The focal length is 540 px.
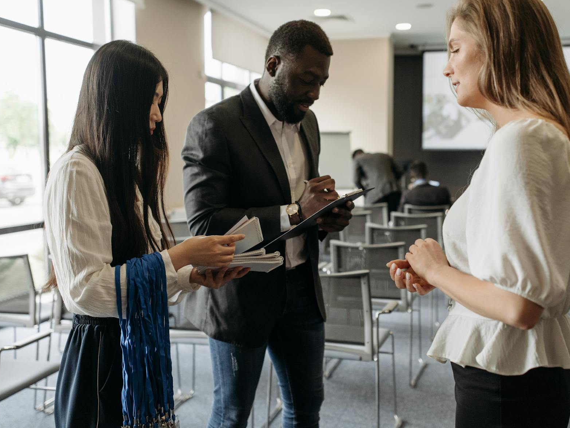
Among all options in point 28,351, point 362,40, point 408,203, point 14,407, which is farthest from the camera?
point 362,40

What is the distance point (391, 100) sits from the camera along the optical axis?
35.6 feet

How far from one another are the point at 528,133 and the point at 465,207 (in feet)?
0.60

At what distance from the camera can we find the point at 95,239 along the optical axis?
1.23 m

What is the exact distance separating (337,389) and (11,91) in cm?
406

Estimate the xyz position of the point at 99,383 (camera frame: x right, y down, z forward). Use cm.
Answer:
(-44, 41, 131)

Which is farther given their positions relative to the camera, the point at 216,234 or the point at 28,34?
the point at 28,34

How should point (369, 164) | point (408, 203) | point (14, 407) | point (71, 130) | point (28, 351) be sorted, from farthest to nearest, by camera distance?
point (369, 164) → point (408, 203) → point (28, 351) → point (14, 407) → point (71, 130)

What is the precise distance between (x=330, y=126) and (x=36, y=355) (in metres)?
8.24

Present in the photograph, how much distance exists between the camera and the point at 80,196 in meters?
1.21

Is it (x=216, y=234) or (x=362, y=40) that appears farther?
(x=362, y=40)

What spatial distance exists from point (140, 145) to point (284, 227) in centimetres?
51

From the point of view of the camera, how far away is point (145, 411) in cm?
130

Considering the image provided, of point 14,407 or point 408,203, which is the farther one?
point 408,203

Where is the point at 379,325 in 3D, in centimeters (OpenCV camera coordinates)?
(81, 95, 454)

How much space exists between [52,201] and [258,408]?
7.25 feet

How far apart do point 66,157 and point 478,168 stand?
0.90 m

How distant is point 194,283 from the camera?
58.3 inches

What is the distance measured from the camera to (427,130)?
1156cm

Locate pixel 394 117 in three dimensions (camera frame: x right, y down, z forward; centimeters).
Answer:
(255, -225, 1233)

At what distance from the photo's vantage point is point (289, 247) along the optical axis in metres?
1.77

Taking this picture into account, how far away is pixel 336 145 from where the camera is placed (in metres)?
8.86

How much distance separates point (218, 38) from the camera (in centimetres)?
819
